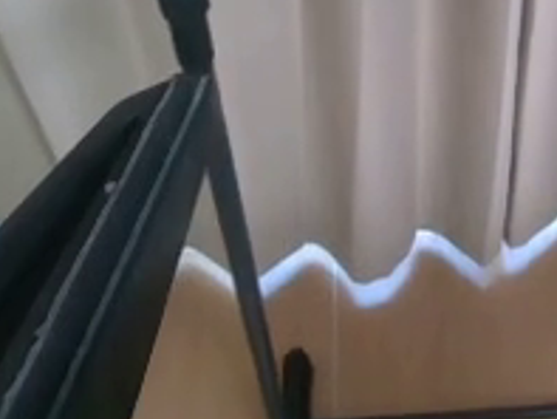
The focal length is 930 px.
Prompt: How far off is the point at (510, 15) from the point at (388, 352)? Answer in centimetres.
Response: About 57.3 centimetres.

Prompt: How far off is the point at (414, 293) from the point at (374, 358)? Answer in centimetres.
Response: About 12.9 centimetres.

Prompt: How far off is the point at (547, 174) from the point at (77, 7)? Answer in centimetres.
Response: About 67.0 centimetres.

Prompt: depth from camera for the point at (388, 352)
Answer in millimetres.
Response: About 1396 millimetres.

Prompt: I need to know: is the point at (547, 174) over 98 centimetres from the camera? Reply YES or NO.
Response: YES.

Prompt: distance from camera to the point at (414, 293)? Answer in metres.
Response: About 1.458 metres.

